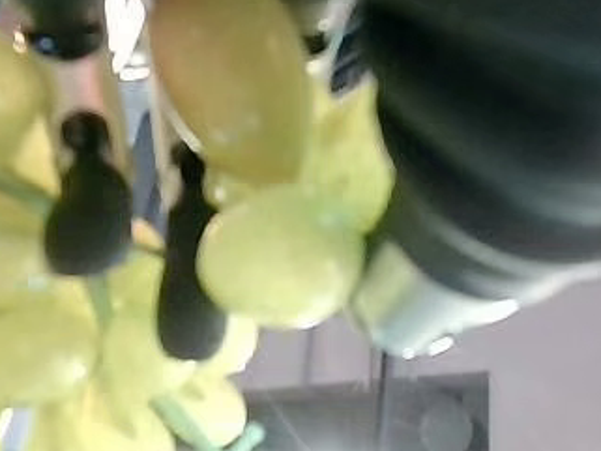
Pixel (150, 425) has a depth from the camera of 0.124 m.
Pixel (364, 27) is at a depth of 0.066 m.
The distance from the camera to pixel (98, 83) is 0.112 m.
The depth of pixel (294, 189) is 0.100 m.
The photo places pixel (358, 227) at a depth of 0.099 m.
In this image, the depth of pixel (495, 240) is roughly 0.068 m.
